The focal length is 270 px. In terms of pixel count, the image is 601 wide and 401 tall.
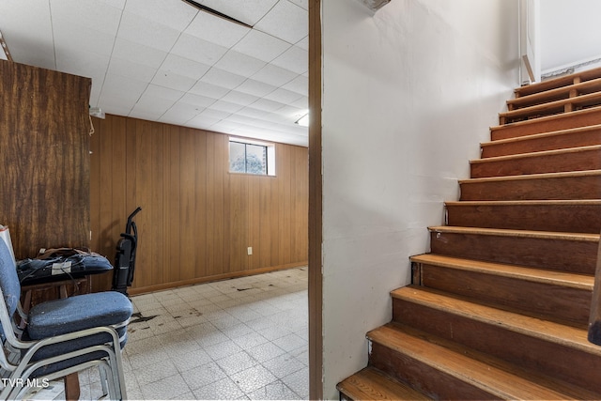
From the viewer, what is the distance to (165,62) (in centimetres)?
242

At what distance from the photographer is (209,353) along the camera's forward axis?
7.53 feet

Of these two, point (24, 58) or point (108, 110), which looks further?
point (108, 110)

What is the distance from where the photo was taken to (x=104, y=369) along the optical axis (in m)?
1.32

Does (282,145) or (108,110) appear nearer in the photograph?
(108,110)

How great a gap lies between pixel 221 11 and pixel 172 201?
304 centimetres

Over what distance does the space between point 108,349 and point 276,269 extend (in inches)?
163

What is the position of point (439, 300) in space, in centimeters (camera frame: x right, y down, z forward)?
(73, 52, 145)

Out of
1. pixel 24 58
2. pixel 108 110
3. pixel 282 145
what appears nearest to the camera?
pixel 24 58

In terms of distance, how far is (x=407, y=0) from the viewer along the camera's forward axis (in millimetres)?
1758

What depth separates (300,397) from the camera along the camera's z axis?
1.76 m

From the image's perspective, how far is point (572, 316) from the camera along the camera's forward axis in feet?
3.84

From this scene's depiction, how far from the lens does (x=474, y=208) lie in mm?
1866

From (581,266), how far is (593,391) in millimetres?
564

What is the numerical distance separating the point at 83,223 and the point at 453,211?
2816 mm

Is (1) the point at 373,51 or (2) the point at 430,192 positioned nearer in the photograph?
(1) the point at 373,51

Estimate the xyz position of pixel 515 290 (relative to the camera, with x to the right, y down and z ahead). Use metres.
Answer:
(1.04, 0.44, 1.33)

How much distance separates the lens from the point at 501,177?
1924mm

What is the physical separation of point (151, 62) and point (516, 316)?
310cm

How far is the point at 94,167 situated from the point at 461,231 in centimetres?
421

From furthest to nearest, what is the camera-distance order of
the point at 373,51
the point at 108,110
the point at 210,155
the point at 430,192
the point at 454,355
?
1. the point at 210,155
2. the point at 108,110
3. the point at 430,192
4. the point at 373,51
5. the point at 454,355

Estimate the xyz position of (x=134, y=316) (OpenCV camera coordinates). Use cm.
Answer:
(-187, 131, 309)

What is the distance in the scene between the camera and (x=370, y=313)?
147cm
